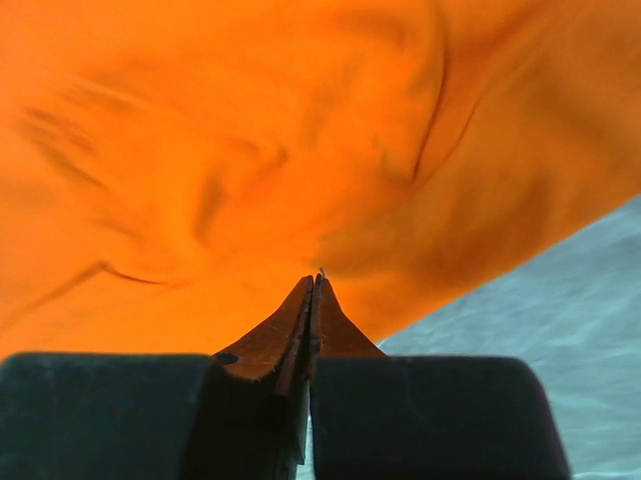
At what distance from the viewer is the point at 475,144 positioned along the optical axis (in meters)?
0.159

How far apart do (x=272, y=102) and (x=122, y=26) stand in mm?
59

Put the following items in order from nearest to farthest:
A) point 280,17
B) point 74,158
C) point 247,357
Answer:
point 247,357 < point 280,17 < point 74,158

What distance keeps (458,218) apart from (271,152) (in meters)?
0.085

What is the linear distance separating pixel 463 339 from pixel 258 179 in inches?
5.19

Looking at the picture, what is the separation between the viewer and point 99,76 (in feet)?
0.483

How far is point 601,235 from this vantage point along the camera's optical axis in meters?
0.178

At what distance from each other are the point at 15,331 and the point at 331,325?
194 mm

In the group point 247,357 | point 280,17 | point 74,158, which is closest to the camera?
point 247,357

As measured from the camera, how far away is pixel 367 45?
14.2cm

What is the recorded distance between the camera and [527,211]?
0.171 metres

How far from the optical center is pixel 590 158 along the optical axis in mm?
160

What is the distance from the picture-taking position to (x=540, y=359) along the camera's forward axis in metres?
0.210

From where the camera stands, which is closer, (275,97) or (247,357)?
(247,357)

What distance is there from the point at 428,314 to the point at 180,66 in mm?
154

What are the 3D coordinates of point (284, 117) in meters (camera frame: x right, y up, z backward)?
(-0.017, 0.047, -0.154)

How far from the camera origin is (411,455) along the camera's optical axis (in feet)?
0.095

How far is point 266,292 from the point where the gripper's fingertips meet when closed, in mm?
48

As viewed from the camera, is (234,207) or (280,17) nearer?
(280,17)

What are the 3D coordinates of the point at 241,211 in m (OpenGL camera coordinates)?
(-0.037, 0.011, -0.170)

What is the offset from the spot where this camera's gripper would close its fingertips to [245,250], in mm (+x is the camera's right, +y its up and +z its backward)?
(-32, 13, -29)

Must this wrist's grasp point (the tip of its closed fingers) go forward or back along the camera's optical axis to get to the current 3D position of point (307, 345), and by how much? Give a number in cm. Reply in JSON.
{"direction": "back", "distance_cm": 6.2}

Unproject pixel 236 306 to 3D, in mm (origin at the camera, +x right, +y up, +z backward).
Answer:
(-45, -34, -194)

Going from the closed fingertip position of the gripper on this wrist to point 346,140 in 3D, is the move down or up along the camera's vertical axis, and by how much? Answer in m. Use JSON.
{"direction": "up", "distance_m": 0.057}

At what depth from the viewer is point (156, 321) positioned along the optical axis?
19.7 cm

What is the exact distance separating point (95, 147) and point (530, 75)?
0.567 feet

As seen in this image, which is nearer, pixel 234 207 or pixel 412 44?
pixel 412 44
